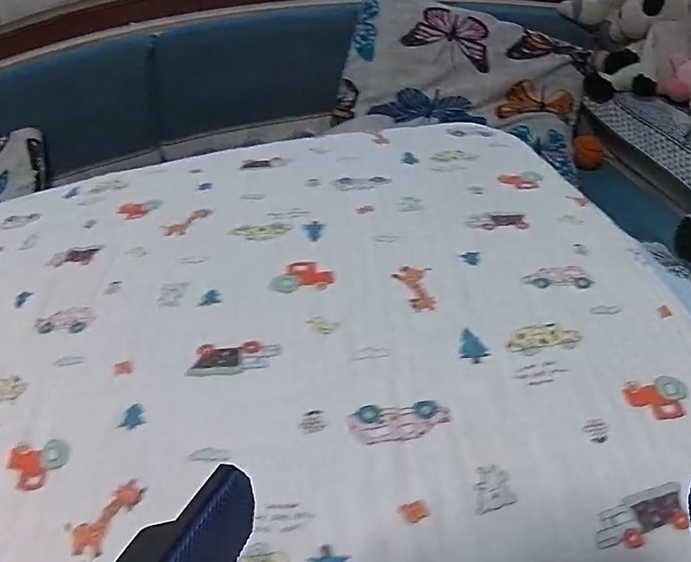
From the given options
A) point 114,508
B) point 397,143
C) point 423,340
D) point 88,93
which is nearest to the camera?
point 114,508

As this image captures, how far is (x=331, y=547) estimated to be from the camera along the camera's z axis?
229 millimetres

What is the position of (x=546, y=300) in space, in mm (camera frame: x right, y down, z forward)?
(139, 13, 361)

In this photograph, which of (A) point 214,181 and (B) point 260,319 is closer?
(B) point 260,319

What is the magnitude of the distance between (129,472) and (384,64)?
1098mm

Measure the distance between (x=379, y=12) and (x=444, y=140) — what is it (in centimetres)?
73.4

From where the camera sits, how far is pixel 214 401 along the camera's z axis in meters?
0.307

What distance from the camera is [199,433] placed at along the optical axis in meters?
0.288

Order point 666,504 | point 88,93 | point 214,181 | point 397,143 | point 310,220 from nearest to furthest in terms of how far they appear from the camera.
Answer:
point 666,504 < point 310,220 < point 214,181 < point 397,143 < point 88,93

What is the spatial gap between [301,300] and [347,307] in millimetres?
33

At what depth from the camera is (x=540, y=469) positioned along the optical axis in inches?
9.95

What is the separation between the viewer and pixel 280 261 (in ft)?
1.368

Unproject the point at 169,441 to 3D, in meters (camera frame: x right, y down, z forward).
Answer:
(-0.101, 0.085, 0.285)

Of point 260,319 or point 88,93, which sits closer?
point 260,319

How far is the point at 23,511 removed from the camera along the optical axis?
24.7cm

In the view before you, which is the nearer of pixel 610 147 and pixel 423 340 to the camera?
pixel 423 340

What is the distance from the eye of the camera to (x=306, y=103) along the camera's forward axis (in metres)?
1.275

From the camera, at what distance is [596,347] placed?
320 mm

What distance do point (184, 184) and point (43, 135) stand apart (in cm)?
94.3

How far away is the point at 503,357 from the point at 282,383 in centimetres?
13.4

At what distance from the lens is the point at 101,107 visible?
120.5 centimetres

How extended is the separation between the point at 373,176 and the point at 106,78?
0.985 meters

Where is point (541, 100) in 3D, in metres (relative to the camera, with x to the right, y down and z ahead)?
(0.456, -0.445, 1.211)
